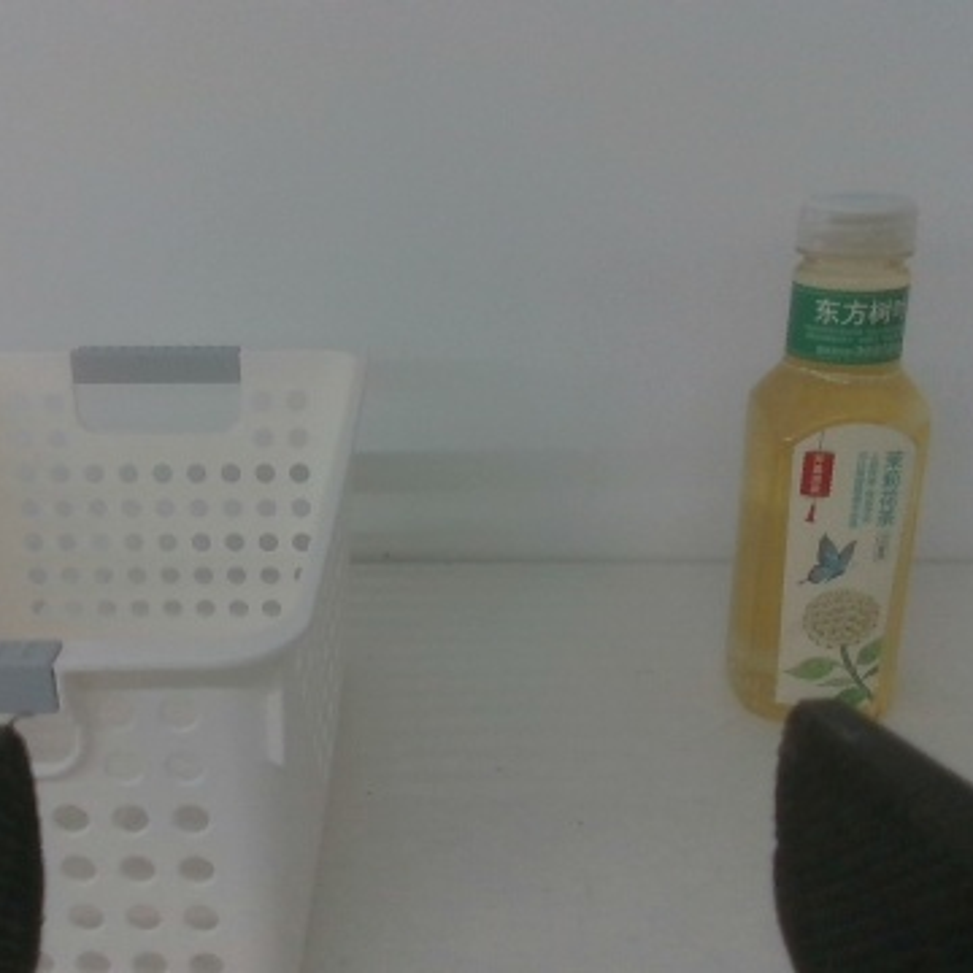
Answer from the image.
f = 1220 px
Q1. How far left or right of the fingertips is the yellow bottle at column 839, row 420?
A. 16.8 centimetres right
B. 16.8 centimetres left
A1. A.

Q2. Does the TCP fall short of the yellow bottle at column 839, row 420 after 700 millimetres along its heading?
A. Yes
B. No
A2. B.

